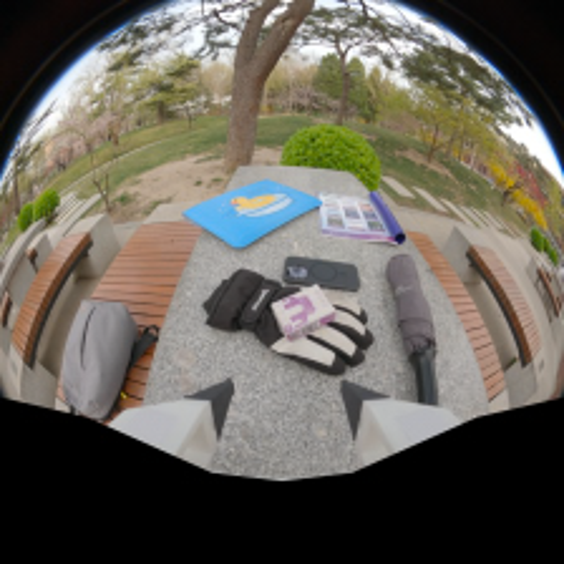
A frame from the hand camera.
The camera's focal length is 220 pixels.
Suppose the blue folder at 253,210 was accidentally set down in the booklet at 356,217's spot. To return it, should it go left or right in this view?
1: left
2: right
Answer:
1
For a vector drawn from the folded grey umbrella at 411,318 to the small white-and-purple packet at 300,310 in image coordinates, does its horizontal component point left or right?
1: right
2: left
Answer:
2
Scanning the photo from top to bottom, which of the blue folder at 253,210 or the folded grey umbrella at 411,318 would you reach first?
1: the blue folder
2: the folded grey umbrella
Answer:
1
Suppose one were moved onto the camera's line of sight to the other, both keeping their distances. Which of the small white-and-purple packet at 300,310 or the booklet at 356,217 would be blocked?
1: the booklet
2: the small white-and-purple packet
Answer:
1
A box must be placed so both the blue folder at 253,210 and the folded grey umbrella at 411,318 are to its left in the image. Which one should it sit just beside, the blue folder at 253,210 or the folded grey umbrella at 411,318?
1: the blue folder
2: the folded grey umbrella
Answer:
2
